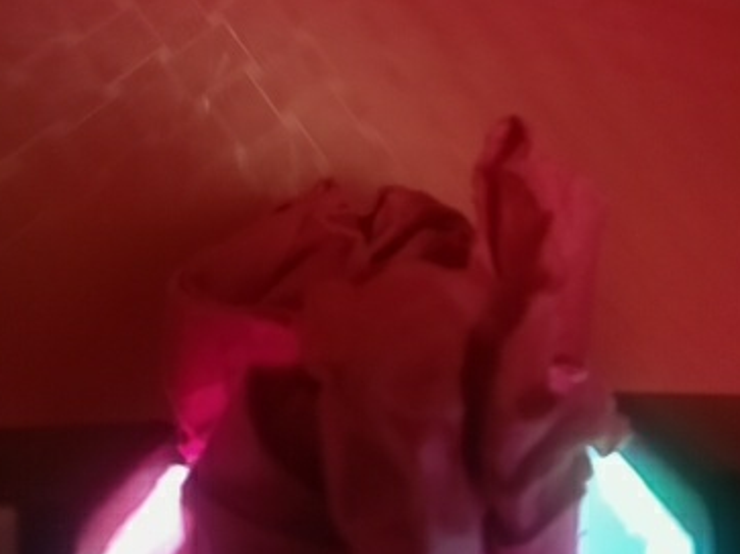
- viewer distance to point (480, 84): 11 centimeters
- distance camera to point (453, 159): 11 centimeters
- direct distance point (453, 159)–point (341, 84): 2 centimeters
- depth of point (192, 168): 10 centimeters
